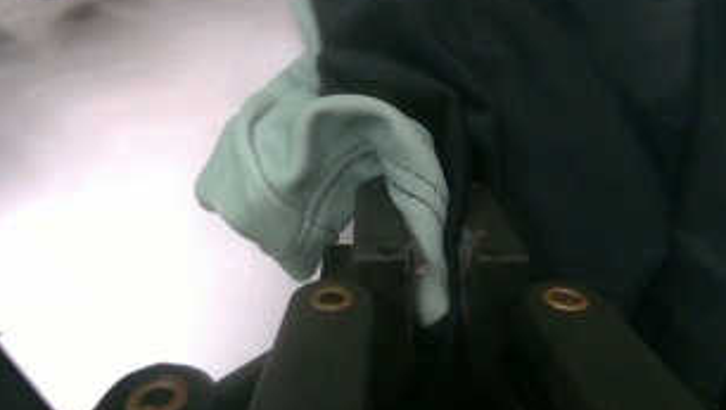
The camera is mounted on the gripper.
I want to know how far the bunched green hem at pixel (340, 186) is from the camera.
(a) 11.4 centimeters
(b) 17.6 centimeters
a
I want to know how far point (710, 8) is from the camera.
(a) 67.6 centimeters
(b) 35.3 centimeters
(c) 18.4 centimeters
c
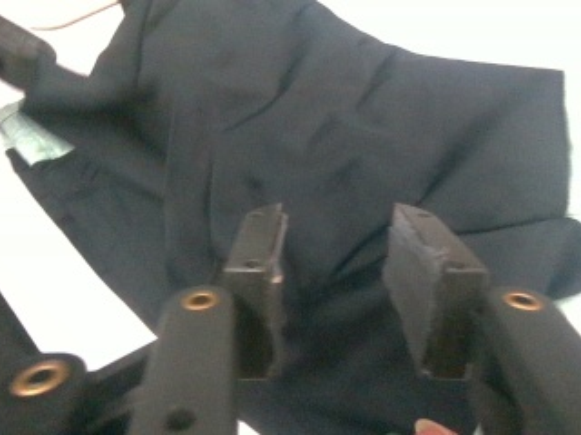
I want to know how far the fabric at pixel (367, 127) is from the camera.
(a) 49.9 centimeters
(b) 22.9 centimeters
b
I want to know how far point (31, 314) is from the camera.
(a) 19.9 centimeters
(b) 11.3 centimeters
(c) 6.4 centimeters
a
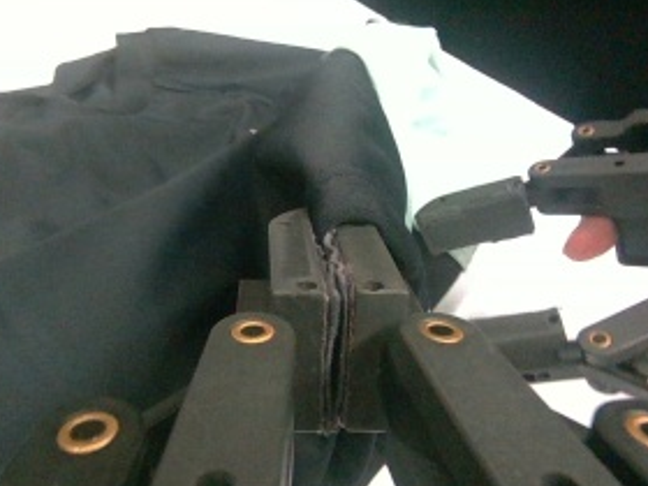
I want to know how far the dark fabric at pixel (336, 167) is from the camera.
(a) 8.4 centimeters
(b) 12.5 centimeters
b
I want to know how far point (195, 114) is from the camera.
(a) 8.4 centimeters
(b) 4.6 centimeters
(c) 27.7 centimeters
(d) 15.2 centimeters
c
